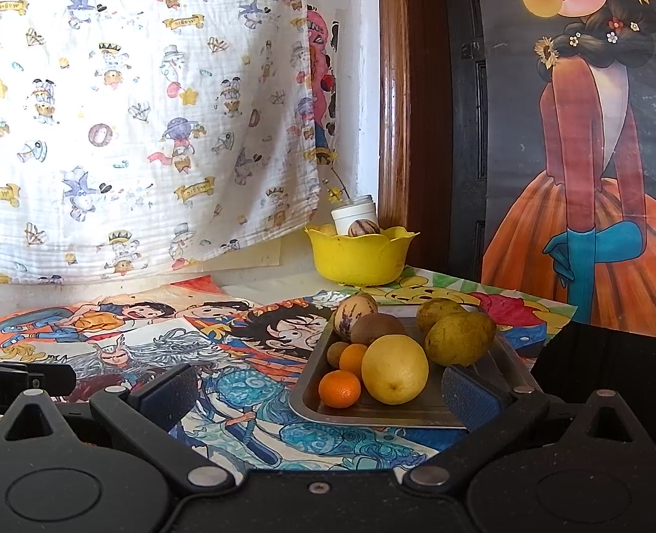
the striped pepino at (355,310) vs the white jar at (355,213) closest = the striped pepino
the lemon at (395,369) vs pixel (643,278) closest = the lemon at (395,369)
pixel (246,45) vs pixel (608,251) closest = pixel (246,45)
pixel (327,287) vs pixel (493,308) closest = pixel (493,308)
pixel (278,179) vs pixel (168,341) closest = pixel (168,341)
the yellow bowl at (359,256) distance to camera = 64.8cm
